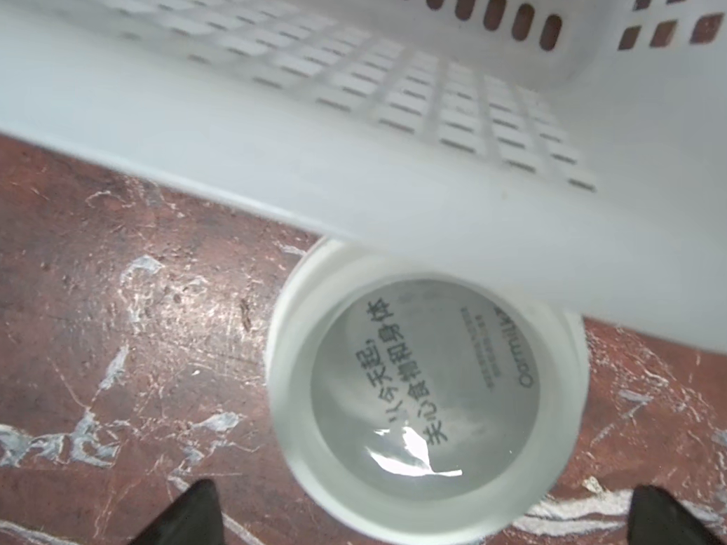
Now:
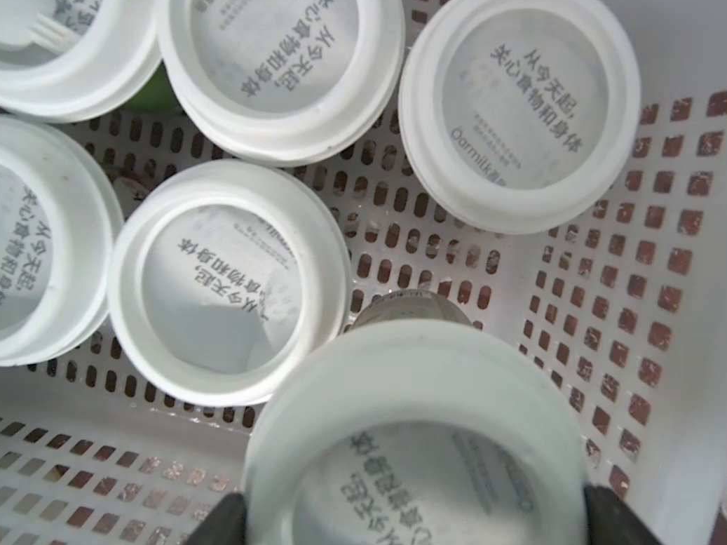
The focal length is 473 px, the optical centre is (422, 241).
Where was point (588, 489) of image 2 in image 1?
moved
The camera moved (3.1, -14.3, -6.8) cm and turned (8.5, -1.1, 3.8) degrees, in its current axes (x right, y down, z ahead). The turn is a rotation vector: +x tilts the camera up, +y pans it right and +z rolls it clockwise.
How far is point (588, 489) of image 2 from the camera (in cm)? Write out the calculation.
Same point in image 1: it moved, so can't triangulate
Depth ≈ 8.9 cm
